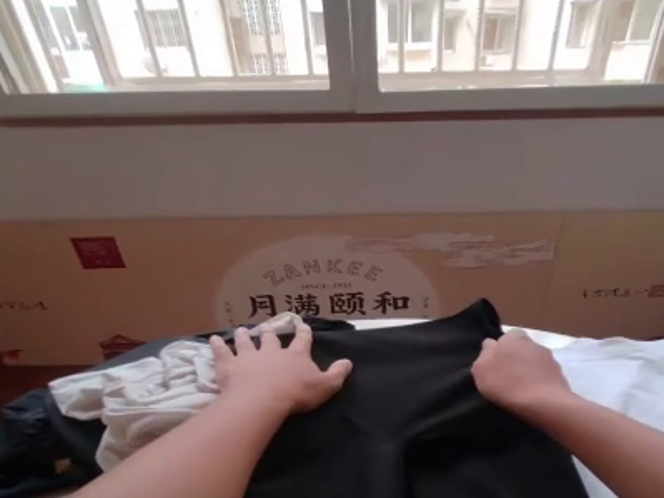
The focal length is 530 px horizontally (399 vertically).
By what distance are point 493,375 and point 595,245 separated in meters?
1.07

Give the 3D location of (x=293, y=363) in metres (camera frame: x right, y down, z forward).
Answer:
(-0.034, 0.129, 0.444)

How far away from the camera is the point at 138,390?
0.43 metres

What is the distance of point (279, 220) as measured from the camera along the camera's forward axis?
4.392 feet

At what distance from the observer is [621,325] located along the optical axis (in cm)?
141.1

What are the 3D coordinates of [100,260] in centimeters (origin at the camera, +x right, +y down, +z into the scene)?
(-57.3, 5.5, 142.3)

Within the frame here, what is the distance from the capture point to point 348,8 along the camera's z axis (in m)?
1.23

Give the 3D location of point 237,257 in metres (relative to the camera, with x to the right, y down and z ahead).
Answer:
(-0.233, 0.041, 1.394)

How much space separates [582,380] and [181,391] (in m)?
0.39

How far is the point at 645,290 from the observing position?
53.21 inches

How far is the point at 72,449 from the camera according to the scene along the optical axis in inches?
16.39

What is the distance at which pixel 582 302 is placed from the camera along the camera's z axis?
1380 millimetres

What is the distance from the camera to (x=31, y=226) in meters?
1.39

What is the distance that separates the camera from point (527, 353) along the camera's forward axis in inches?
16.35
